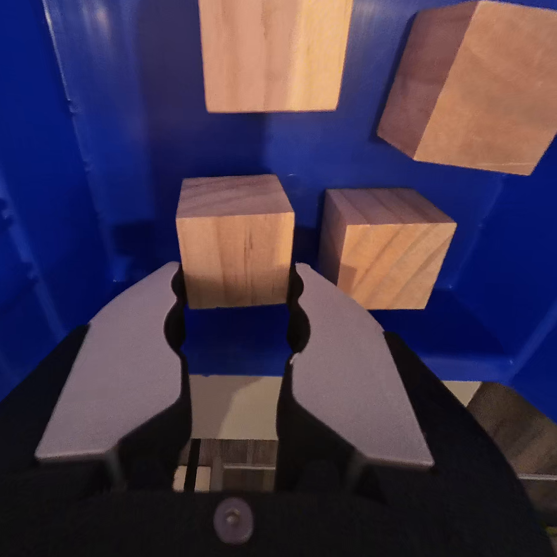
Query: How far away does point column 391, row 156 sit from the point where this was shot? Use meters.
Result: 0.151 meters
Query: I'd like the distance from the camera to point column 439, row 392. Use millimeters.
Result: 79 millimeters
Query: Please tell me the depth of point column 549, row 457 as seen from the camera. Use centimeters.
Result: 179.7 centimeters
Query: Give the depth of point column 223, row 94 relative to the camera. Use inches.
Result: 3.8 inches
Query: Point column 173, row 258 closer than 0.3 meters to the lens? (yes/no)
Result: yes
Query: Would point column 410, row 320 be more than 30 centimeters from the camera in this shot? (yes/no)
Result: no
